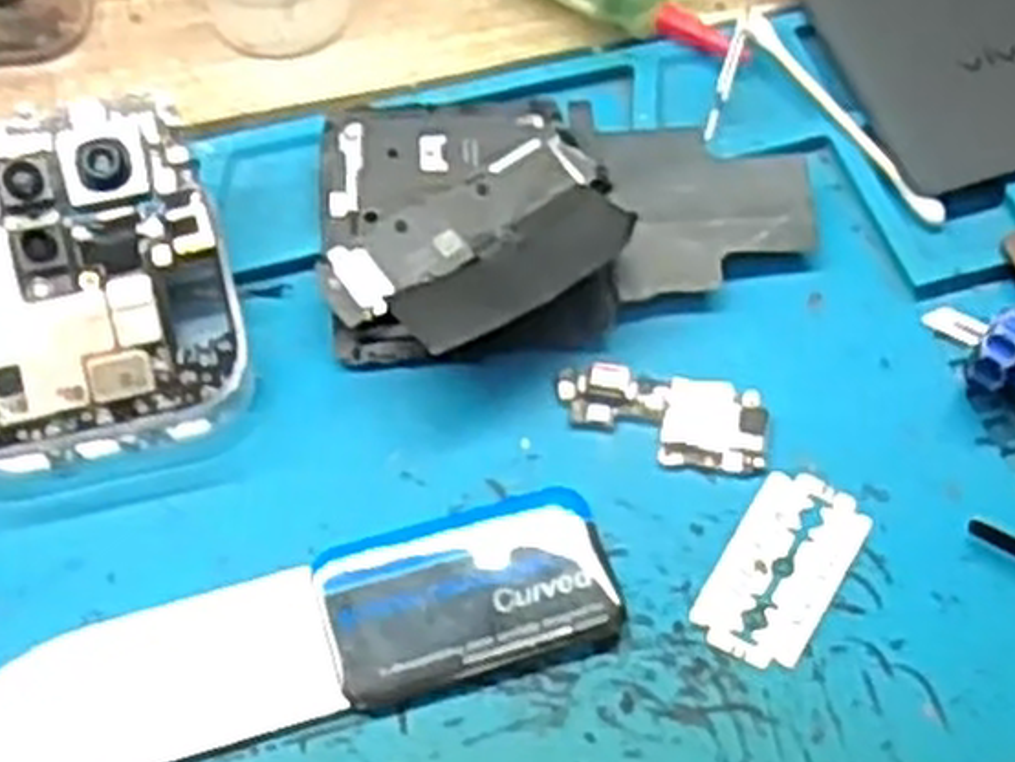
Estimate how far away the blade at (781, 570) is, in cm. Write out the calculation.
Edges: (830, 485), (731, 657)
Real span ≈ 3.8 cm
Span in pixels = √((830 − 731)² + (657 − 485)²) = 198 px
Focal length ≈ 1380 px
Depth = focal length × real span ÷ span in pixels = 1380 × 3.8 ÷ 198 = 26.5 cm
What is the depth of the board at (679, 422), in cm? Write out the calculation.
Edges: (556, 396), (769, 434)
Real span ≈ 4.4 cm
Span in pixels = √((769 − 556)² + (434 − 396)²) = 216 px
Depth = focal length × real span ÷ span in pixels = 1380 × 4.4 ÷ 216 = 28.1 cm
